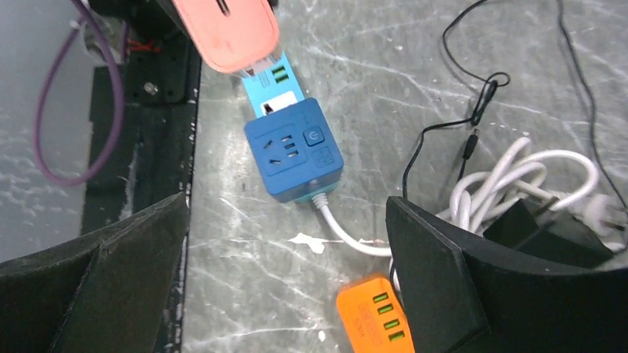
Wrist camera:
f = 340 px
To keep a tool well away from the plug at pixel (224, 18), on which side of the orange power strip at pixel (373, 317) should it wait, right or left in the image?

Right.

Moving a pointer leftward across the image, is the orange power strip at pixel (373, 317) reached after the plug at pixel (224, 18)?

No.

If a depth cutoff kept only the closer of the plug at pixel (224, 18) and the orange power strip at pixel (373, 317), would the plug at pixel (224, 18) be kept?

Yes.

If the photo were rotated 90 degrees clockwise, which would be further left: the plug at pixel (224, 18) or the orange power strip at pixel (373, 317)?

The orange power strip.

